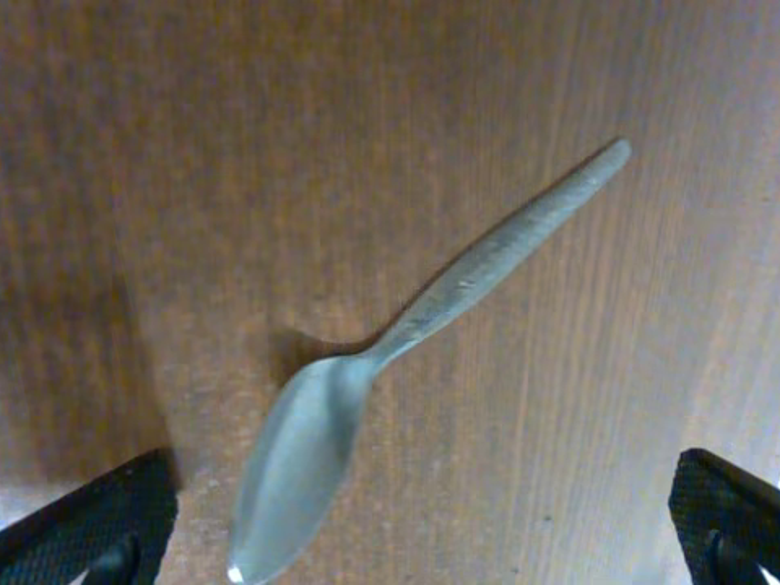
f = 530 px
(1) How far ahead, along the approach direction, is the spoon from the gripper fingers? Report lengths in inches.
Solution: 0.4 inches
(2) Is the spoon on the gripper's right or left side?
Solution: left
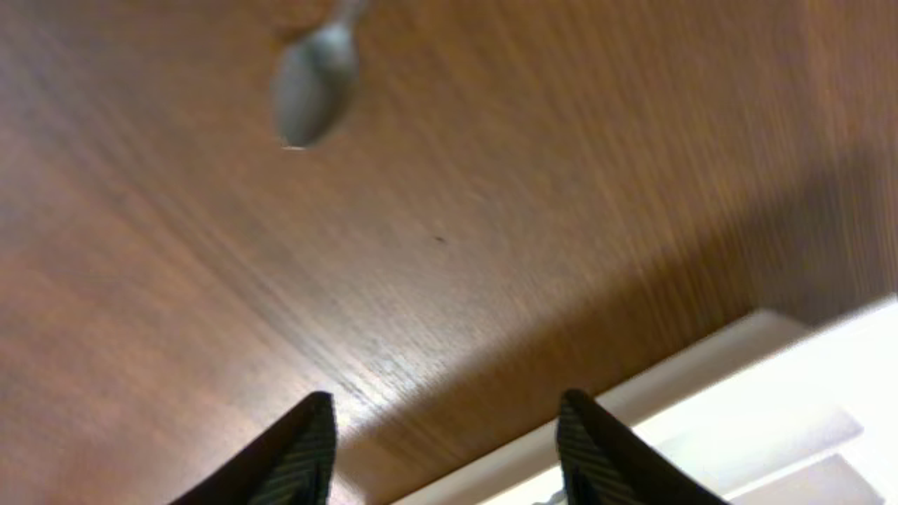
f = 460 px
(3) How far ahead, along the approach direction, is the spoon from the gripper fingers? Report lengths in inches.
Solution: 4.4 inches
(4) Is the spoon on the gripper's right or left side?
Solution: left
